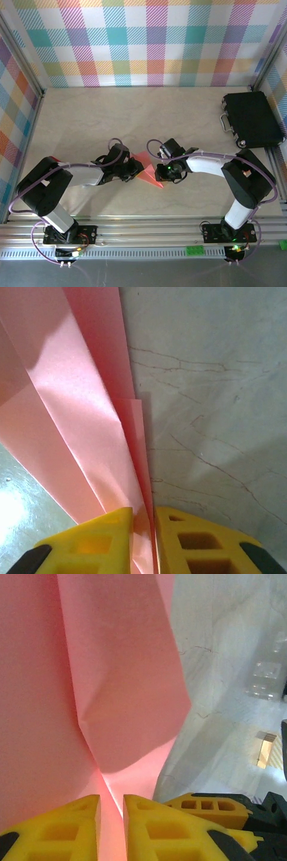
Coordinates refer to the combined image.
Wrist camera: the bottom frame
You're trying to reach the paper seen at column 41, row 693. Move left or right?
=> left
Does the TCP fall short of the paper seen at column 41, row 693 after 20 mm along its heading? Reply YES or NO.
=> NO
